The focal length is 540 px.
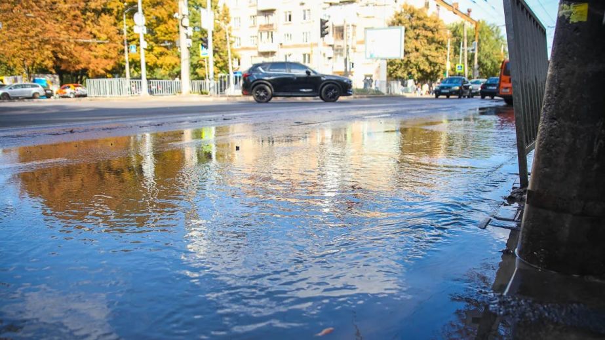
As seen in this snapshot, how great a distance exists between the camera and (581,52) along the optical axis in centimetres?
251

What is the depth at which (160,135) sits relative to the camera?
898cm

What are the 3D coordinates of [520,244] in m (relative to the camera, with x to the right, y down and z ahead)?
(1.11, 0.38, 2.78)

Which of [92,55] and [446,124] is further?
[92,55]

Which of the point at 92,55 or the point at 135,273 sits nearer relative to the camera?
the point at 135,273

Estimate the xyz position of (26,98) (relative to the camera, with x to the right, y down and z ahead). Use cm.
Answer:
(-2190, -567, 4316)

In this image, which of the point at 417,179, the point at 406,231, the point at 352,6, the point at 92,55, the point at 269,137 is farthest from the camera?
the point at 352,6

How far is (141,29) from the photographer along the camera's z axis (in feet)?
122

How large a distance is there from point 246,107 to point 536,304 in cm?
1688

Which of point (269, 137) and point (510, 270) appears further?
point (269, 137)

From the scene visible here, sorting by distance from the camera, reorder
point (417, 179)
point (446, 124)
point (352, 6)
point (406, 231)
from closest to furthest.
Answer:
point (406, 231) → point (417, 179) → point (446, 124) → point (352, 6)

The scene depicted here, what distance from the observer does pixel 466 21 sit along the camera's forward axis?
76000mm

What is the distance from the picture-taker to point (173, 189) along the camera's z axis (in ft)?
14.7

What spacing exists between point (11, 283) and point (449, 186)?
11.2 feet

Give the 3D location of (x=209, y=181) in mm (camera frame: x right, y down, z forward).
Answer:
(-831, 105, 4855)

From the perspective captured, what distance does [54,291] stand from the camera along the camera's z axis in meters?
2.34

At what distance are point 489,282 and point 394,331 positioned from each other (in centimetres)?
69

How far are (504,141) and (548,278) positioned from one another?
245 inches

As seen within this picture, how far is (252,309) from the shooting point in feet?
7.18

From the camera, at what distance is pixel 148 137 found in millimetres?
8648

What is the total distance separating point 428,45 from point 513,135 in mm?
57451

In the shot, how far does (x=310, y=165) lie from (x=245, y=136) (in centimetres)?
327

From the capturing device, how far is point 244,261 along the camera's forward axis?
273cm
